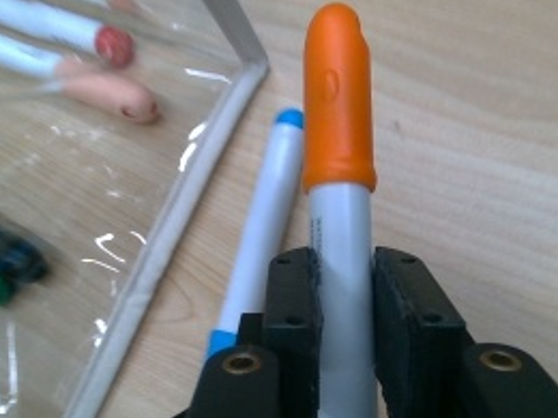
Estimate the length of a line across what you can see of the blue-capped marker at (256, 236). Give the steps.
Physical size ≈ 1.5 cm
Endpoints: (240, 231), (279, 243)
Size in pixels = sqrt((279 - 240)^2 + (243 - 231)^2) = 41 px
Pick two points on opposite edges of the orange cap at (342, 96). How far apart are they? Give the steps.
Physical size ≈ 1.6 cm
Endpoints: (305, 96), (370, 96)
Size in pixels = 370 - 305 = 65 px
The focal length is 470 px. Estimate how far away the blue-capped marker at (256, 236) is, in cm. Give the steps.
Distance from the camera = focal length * physical size / size in pixels = 470 * 1.5 / 41 = 17.2 cm
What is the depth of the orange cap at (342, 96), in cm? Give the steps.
Distance from the camera = focal length * physical size / size in pixels = 470 * 1.6 / 65 = 11.6 cm
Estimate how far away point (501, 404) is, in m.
0.061
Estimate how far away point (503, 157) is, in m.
0.176
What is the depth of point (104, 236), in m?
0.192
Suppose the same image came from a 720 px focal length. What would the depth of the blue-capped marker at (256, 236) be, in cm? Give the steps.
Distance from the camera = focal length * physical size / size in pixels = 720 * 1.5 / 41 = 26.3 cm
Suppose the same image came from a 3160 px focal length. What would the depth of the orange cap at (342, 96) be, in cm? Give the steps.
Distance from the camera = focal length * physical size / size in pixels = 3160 * 1.6 / 65 = 77.8 cm
